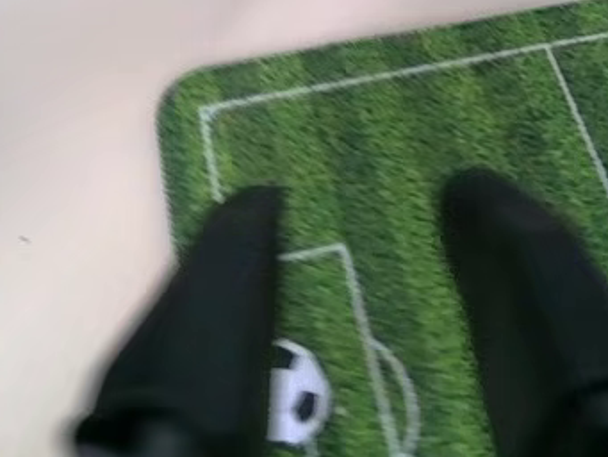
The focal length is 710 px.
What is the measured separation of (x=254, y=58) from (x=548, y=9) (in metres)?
0.091

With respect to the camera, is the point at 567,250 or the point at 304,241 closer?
the point at 567,250

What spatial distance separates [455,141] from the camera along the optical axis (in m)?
0.193

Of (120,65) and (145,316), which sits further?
(120,65)

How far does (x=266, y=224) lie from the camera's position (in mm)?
84

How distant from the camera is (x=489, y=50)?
0.202m

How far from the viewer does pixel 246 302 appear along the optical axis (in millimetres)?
72

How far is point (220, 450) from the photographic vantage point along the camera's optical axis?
6.3 centimetres

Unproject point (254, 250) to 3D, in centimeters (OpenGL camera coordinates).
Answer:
(-0.5, -0.2, -7.8)

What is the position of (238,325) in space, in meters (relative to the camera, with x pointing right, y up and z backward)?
(-0.006, -0.009, -0.069)

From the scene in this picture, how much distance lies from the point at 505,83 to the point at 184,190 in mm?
96

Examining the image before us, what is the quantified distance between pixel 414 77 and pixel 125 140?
0.276 ft

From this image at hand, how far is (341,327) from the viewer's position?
0.584 feet

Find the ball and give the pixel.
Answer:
[296, 397]

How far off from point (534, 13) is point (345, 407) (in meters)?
0.128

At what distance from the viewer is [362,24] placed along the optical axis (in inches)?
8.28

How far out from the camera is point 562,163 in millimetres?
189

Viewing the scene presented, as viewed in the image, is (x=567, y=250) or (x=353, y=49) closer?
(x=567, y=250)
